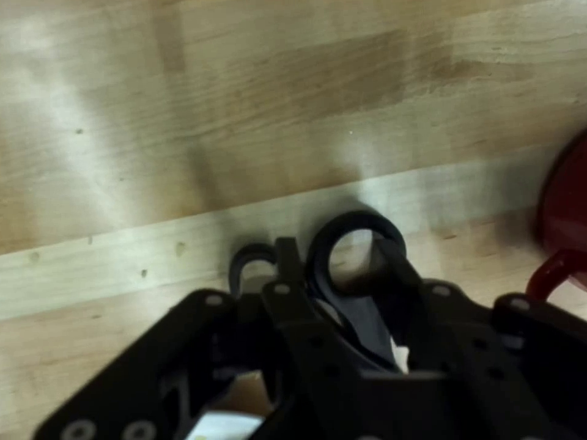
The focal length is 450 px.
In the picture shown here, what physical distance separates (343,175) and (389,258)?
4.3 centimetres

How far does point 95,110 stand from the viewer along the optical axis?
154 millimetres

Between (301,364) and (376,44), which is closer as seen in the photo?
(301,364)

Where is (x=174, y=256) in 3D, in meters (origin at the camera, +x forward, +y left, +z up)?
(0.177, 0.048, -0.015)

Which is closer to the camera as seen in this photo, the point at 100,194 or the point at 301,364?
the point at 301,364

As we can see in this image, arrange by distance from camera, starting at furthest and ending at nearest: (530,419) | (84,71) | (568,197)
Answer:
(568,197)
(84,71)
(530,419)

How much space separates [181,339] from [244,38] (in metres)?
0.11

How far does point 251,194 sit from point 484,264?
108 millimetres

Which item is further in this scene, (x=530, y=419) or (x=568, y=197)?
(x=568, y=197)

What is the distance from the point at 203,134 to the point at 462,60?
0.329 feet

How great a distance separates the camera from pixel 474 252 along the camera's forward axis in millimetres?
201

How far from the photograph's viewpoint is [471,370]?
0.09m

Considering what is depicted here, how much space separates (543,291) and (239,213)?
11.6cm

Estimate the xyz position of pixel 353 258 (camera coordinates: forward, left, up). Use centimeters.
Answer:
(19.2, -2.5, -1.6)

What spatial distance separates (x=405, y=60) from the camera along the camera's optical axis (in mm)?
169

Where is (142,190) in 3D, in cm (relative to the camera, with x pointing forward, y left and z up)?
(16.6, 5.7, 1.1)

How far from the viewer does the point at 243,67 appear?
159mm

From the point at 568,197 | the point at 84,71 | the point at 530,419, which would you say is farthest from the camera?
the point at 568,197

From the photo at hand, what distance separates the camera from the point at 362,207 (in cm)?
18.5

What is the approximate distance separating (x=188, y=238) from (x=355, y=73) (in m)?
0.09

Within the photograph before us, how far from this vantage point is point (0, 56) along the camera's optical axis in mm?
143

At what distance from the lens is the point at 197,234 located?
176 millimetres

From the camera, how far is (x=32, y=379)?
181mm
